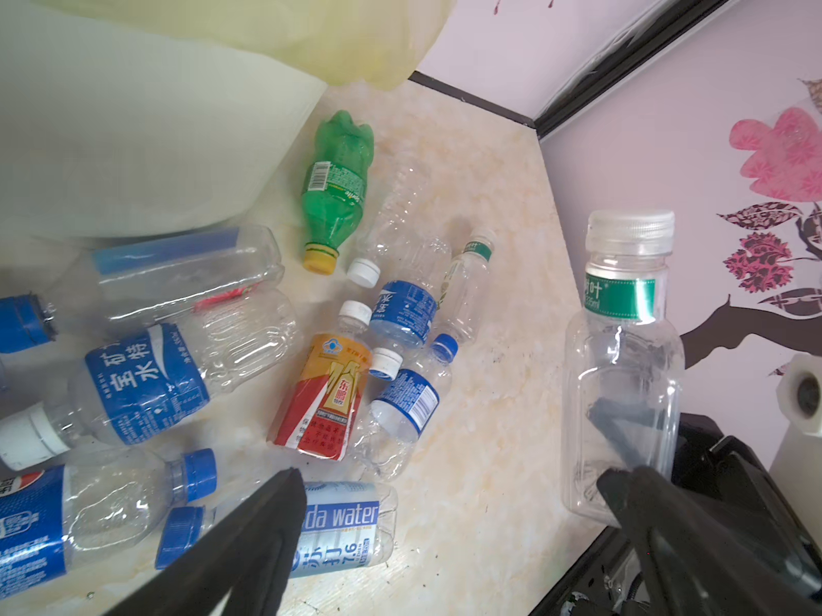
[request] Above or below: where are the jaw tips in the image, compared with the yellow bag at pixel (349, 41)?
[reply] Below
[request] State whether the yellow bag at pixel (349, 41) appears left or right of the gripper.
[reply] Left
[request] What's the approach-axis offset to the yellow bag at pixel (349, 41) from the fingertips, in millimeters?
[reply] Approximately 99 millimeters
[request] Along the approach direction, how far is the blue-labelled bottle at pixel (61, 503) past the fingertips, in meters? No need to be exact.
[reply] Approximately 0.06 meters
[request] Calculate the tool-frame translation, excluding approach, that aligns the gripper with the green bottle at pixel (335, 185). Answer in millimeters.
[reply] 118 millimeters left / 27 millimeters up
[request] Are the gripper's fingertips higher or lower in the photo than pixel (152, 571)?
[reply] Higher
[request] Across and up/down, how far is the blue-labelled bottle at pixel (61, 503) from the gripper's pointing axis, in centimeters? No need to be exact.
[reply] 22 centimeters left / 9 centimeters down
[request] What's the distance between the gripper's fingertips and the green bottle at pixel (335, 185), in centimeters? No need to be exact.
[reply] Approximately 31 centimeters
